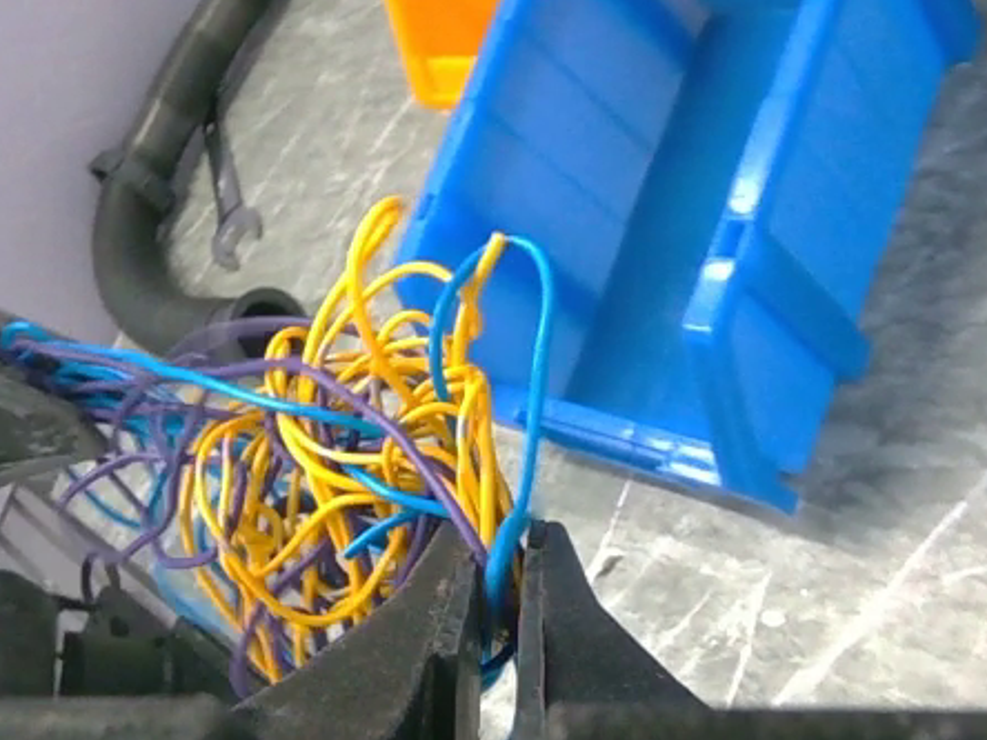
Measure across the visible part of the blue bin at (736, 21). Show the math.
Physical size ≈ 17.3 cm
Edge pixels: (472, 73), (893, 217)
Apparent size = √((893 - 472)² + (217 - 73)²) = 445 px
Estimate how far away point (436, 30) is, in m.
0.530
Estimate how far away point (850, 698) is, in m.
0.336
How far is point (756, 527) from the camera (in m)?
0.377
